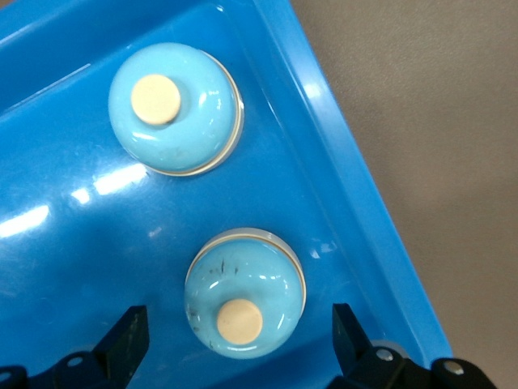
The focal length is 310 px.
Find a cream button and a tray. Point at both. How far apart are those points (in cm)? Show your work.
Cream button: pixel (155, 95), depth ≈ 12.6 cm
Tray: pixel (103, 234), depth ≈ 17.6 cm
Gap in the image plane ≈ 7.8 cm
Depth gap = 17.6 − 12.6 = 5.0 cm
Distance = √(gap in the image plane² + depth gap²) = √(7.8² + 5.0²) = 9.3 cm
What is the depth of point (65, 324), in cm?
18.3
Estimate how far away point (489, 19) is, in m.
0.159
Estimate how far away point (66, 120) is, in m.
0.169
